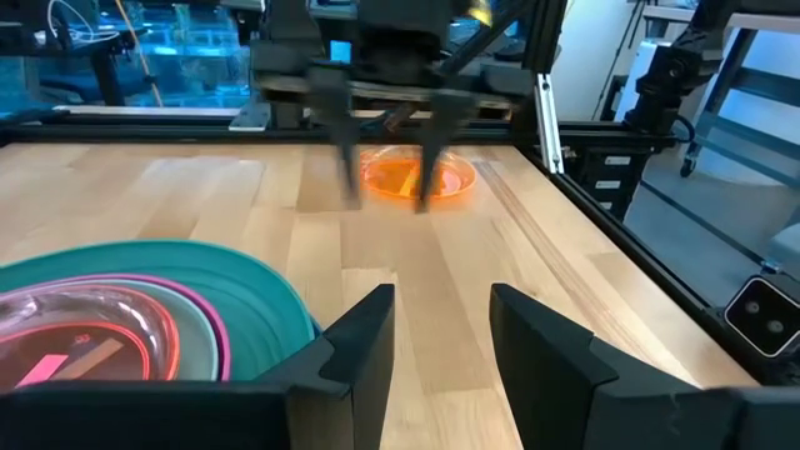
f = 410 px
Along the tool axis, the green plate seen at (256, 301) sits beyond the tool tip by 14.6 centimeters.
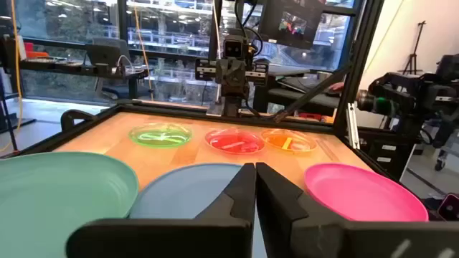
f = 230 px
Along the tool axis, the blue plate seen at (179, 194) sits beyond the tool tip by 22.1 centimeters.
